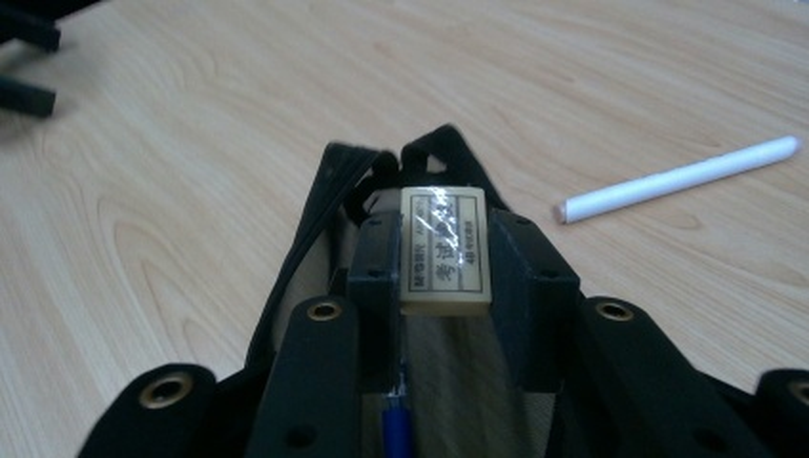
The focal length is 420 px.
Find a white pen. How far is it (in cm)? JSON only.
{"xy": [638, 189], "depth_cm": 22.2}
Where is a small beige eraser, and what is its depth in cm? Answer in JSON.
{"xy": [445, 289], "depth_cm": 8.9}
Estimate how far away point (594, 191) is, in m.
0.22
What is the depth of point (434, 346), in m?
0.19
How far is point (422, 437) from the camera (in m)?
0.17
